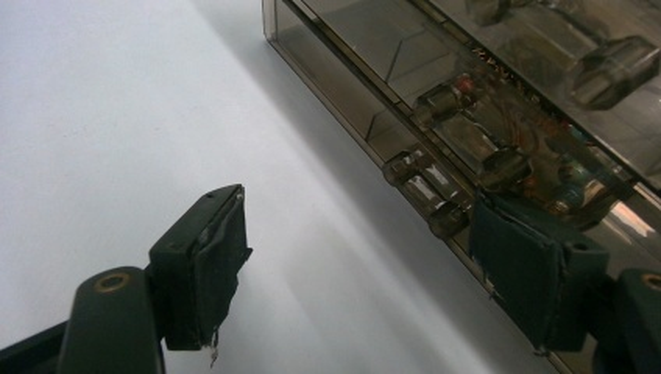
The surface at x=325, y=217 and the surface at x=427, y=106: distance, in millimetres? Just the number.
62
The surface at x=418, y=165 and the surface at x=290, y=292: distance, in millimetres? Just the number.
65
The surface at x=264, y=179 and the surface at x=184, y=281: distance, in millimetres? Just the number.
80
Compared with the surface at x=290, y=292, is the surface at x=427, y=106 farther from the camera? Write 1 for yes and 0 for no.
0
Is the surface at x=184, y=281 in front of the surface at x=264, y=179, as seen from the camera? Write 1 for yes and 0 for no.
1
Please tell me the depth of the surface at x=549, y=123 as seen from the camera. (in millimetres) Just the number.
75
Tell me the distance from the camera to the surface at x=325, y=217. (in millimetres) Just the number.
136
